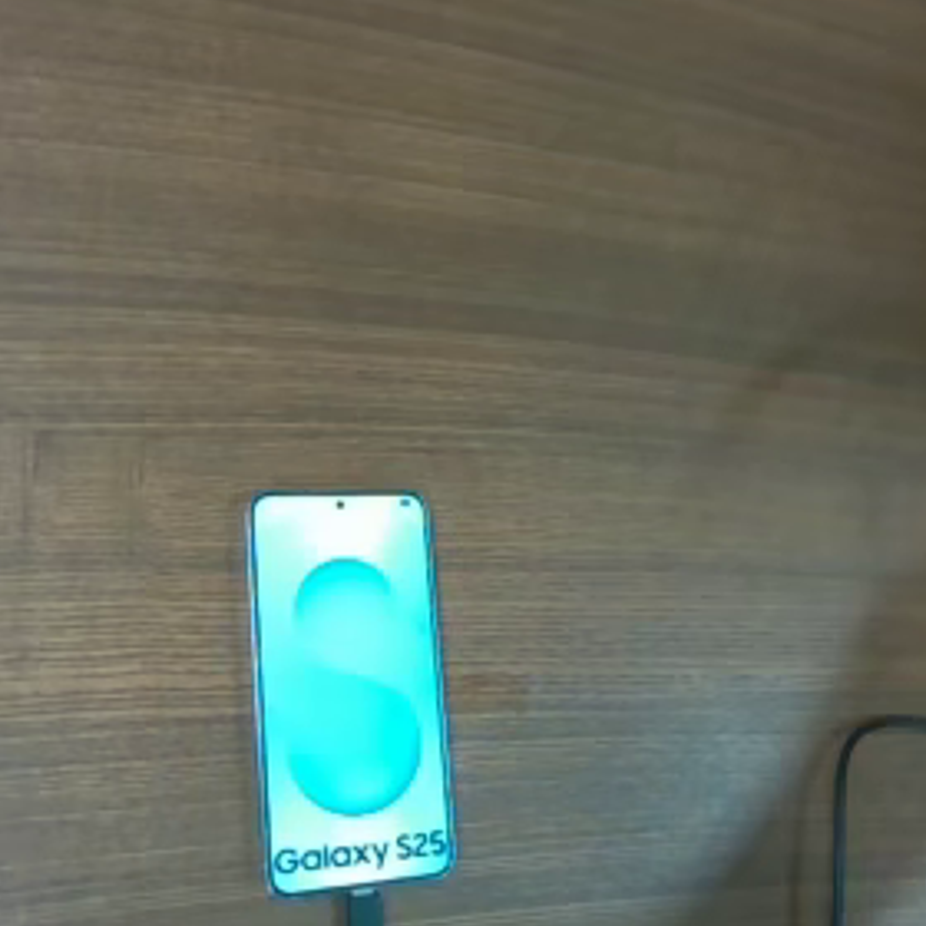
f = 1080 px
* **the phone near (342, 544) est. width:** 69mm
